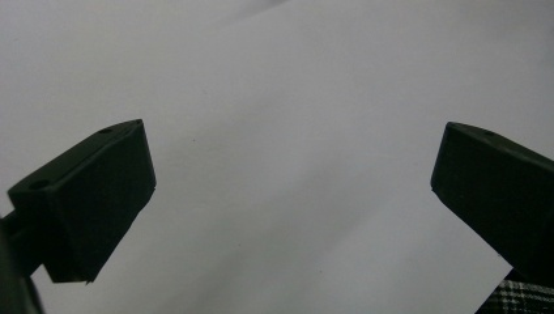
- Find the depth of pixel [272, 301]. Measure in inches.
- Looks like 5.7 in.
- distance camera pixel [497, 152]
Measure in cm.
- I'd say 6.8 cm.
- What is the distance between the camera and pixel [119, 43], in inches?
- About 9.3 in from the camera.
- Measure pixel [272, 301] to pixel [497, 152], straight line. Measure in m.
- I'd say 0.121 m.
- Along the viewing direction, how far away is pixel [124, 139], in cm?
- Looks like 7.4 cm.
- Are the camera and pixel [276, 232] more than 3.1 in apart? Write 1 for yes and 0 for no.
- 1
